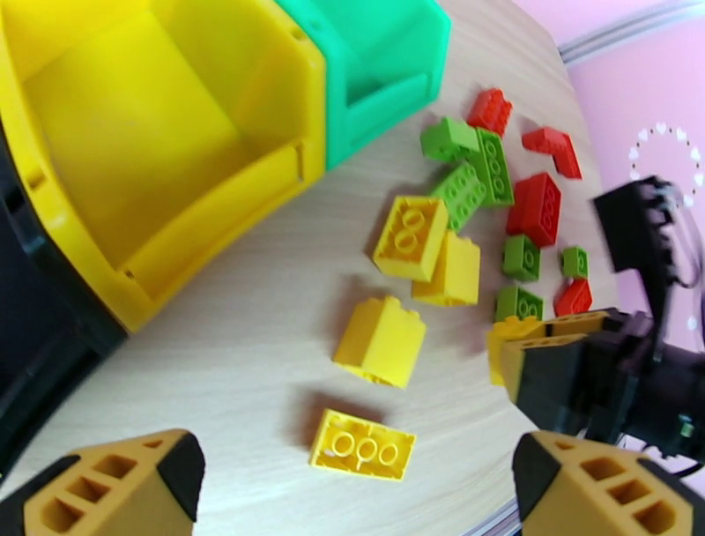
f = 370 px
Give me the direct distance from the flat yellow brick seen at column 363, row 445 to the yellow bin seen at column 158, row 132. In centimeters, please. Approximately 20.4 centimeters.
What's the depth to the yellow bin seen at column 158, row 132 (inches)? Approximately 6.4 inches.
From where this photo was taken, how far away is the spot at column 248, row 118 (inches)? Approximately 6.9 inches.
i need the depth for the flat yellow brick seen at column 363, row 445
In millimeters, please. Approximately 193 millimeters.
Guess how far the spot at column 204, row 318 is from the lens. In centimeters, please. Approximately 17.2 centimeters.
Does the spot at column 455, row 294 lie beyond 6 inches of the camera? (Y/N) Y.
